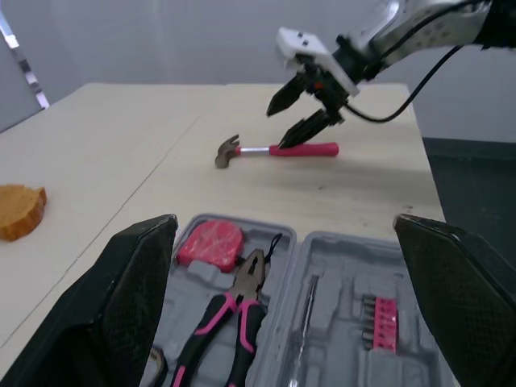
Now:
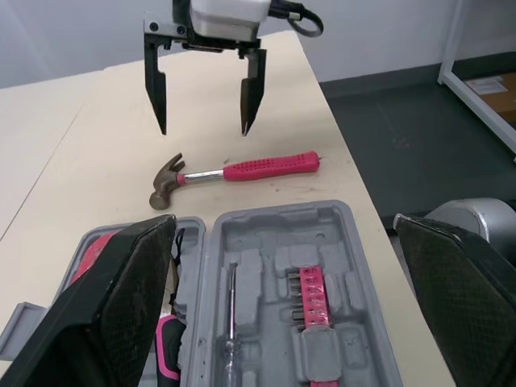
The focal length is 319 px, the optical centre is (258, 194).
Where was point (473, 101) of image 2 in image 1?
out of view
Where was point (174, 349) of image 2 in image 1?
[254, 329]
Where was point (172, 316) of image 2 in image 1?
[256, 302]
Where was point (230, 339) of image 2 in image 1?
[302, 337]
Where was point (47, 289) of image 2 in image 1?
hidden
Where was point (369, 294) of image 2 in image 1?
hidden
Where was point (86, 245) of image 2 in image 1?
[194, 225]
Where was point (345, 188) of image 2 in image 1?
hidden
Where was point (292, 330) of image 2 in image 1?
[359, 347]
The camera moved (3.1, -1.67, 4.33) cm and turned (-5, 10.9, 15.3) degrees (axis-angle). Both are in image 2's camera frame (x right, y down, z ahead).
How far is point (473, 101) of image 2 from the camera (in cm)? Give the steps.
Match in image 1: out of view, so can't triangulate
Depth by eye: about 136.6 cm
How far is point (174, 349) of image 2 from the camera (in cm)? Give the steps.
Match in image 1: (254, 329)
Lens distortion: small
With the camera's turn undone = (254, 329) rotated by (5, -10.9, -15.3) degrees = (226, 303)
Parallax in x = 226 - 174 = 52 px
Pixels from centre = 226 - 258 = -32 px
Depth = (focal length * move right - pixels from centre * move ahead) / parallax = (319 * 3.1 - (-32) * 4.33) / 52 = (988.9 - (-138.56)) / 52 = 1127.46 / 52 = 21.7 cm
